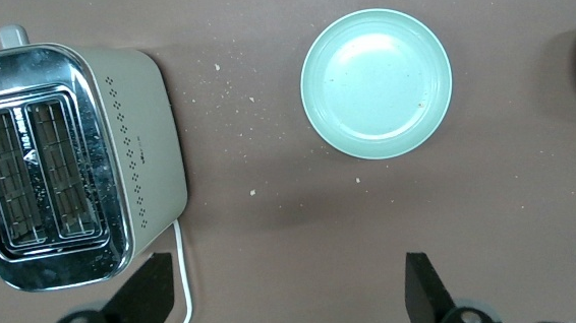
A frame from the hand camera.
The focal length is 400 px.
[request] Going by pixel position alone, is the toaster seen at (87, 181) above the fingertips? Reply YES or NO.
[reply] YES.
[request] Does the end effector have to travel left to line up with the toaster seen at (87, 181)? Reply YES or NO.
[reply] YES.
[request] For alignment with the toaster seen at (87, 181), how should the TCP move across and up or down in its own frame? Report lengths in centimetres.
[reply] It's 21.5 centimetres left and 2.5 centimetres down.
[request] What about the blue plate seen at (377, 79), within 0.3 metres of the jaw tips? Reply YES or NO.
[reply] NO.
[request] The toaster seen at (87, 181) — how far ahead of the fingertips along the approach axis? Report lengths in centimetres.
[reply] 21.8 centimetres more.
